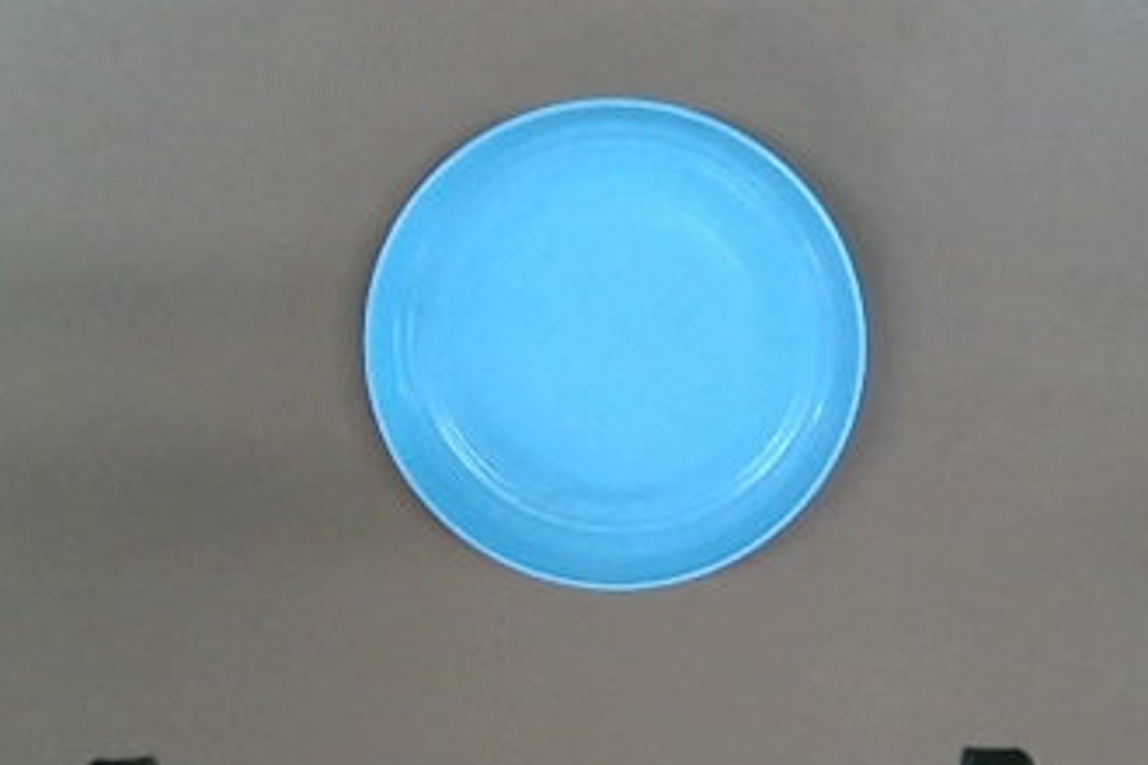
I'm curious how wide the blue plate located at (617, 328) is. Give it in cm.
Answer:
Around 19.7 centimeters across.
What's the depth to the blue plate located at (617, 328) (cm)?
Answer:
I'd say 55.3 centimeters.
